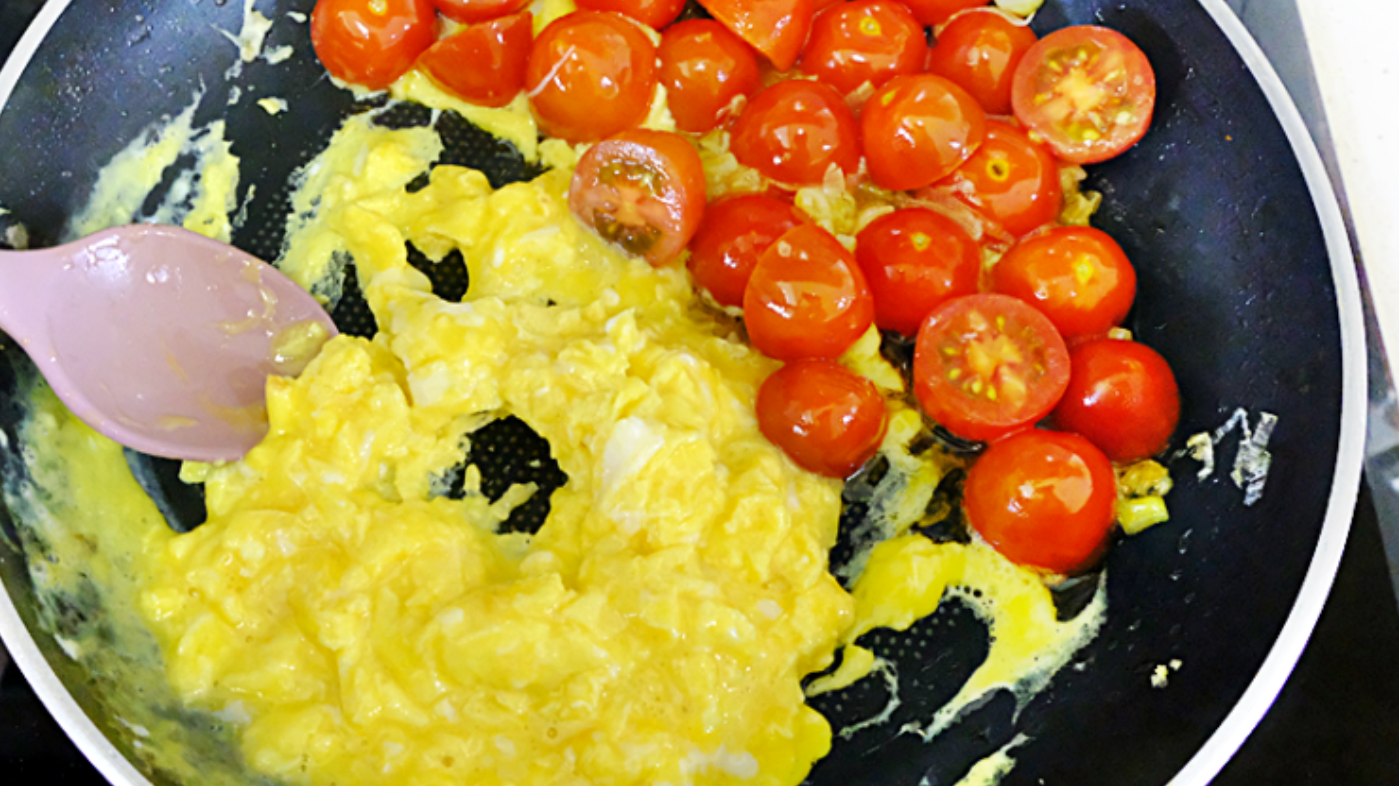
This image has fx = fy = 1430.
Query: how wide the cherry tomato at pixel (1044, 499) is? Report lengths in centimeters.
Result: Measured across, the cherry tomato at pixel (1044, 499) comes to 2.8 centimeters.
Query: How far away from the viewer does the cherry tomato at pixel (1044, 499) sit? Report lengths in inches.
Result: The cherry tomato at pixel (1044, 499) is at a depth of 10.0 inches.
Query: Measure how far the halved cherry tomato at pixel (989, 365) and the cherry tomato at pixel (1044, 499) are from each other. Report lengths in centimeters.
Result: Measured in 3D, the distance from the halved cherry tomato at pixel (989, 365) to the cherry tomato at pixel (1044, 499) is 2.6 centimeters.
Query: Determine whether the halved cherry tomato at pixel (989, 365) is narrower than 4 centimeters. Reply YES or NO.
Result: YES.
